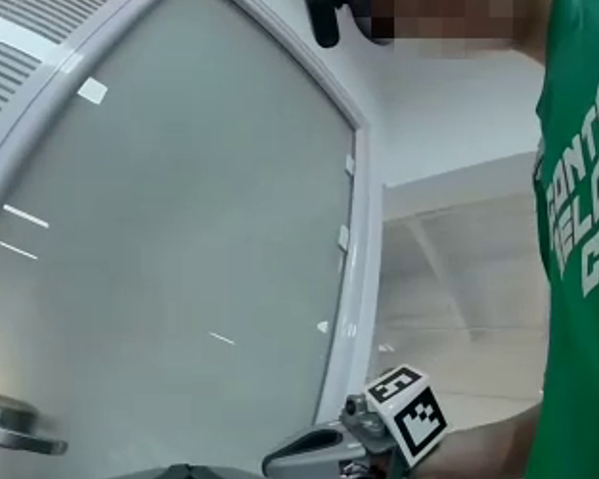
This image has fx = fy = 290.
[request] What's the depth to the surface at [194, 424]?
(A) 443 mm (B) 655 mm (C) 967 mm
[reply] A
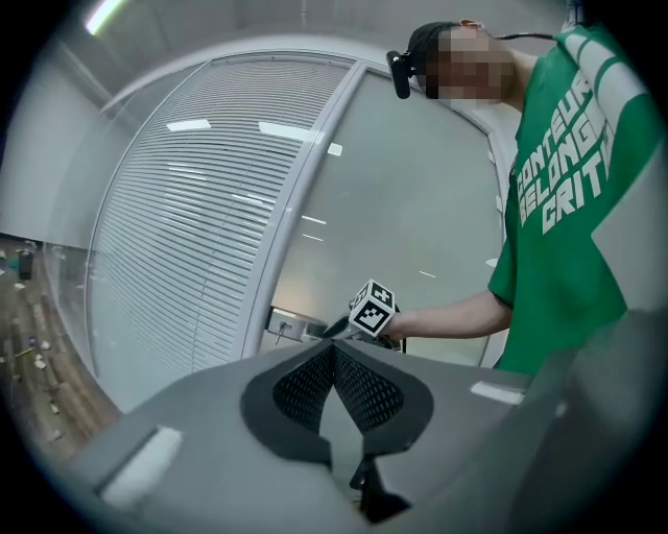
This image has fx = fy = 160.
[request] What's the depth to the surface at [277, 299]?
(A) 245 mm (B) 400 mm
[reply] B
